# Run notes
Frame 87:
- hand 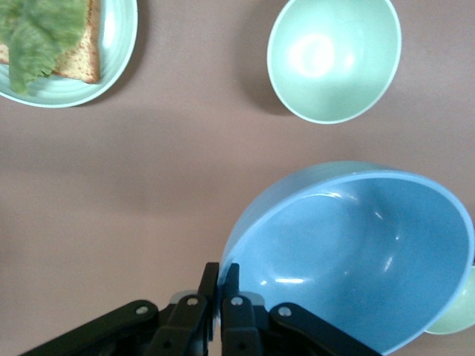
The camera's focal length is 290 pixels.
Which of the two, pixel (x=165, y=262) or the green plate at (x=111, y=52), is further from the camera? pixel (x=165, y=262)
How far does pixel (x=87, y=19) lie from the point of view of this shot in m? 0.280 m
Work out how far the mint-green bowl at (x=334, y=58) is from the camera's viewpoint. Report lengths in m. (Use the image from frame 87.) 0.326 m
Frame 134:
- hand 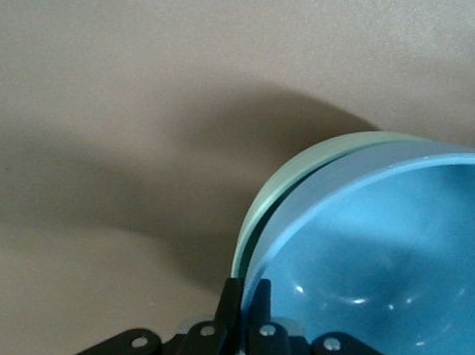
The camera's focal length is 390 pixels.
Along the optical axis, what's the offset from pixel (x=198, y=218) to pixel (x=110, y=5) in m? -0.048 m
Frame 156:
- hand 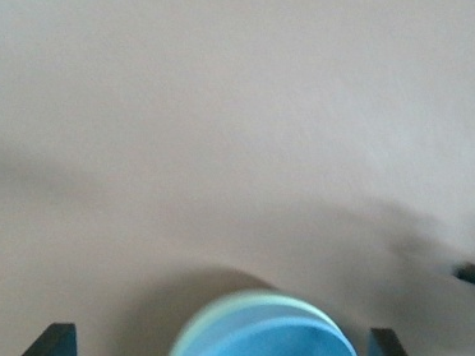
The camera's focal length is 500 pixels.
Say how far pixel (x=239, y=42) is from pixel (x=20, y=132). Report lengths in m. 0.158 m
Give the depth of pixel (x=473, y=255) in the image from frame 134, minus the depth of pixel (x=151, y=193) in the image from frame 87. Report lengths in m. -0.208 m
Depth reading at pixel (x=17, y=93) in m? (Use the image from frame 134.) 0.186 m
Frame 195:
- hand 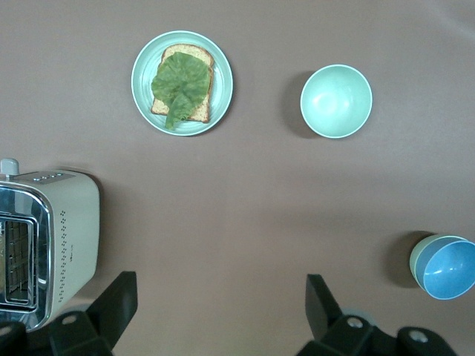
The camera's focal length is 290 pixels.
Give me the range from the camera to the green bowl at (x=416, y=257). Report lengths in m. 0.591 m
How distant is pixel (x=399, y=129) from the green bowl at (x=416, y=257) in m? 0.267 m
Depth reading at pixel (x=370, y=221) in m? 0.629 m
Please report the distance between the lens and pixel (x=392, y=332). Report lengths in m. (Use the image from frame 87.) 0.171 m
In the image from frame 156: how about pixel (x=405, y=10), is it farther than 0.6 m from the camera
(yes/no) no
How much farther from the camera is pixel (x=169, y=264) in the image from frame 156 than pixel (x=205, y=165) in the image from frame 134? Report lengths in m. 0.159 m
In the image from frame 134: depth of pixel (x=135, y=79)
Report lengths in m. 0.186 m
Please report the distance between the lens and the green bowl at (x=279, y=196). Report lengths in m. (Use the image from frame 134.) 0.159 m
